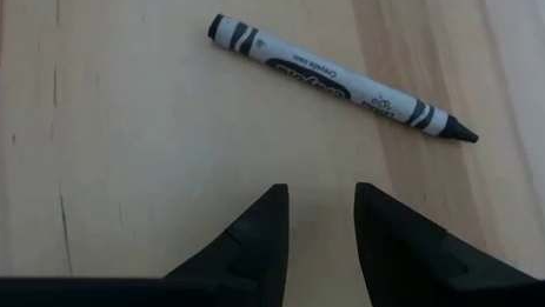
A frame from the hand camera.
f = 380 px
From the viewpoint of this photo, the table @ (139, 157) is 0.108 metres away.
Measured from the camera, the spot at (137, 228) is 0.106 metres away.
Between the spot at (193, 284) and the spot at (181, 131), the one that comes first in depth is the spot at (193, 284).
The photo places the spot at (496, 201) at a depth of 0.122 metres.
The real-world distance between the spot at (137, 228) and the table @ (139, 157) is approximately 0.020 metres.
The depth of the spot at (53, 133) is 0.106 metres.
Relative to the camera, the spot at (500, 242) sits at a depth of 0.120 metres.
